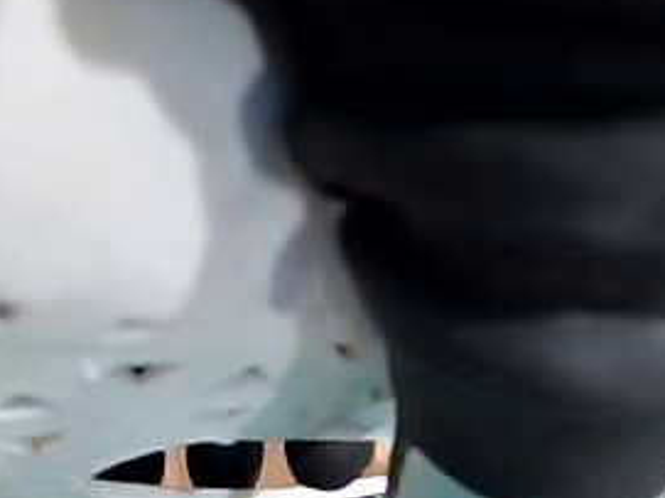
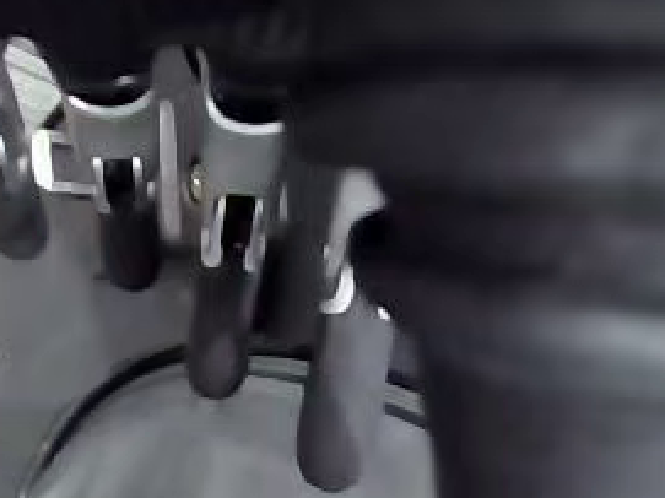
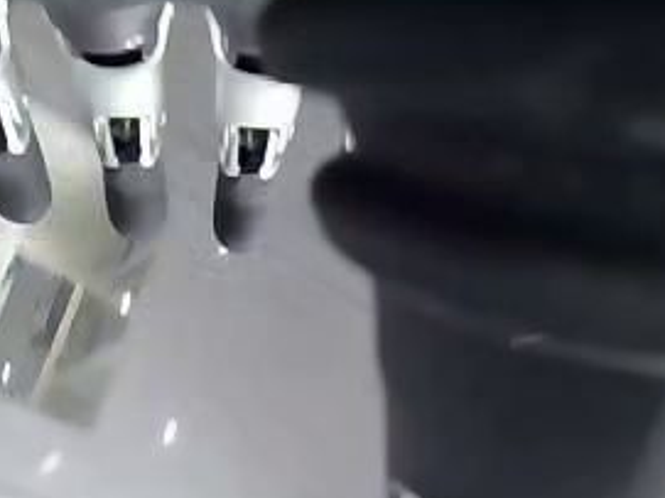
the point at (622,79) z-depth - 61 mm
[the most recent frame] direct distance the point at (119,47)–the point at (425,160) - 88 mm
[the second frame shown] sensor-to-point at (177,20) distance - 79 mm
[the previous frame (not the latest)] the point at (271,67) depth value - 76 mm
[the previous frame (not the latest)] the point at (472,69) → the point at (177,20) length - 38 mm
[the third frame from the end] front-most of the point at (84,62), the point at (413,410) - The point at (84,62)
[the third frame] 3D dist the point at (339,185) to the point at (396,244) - 9 mm
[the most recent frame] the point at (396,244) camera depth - 74 mm
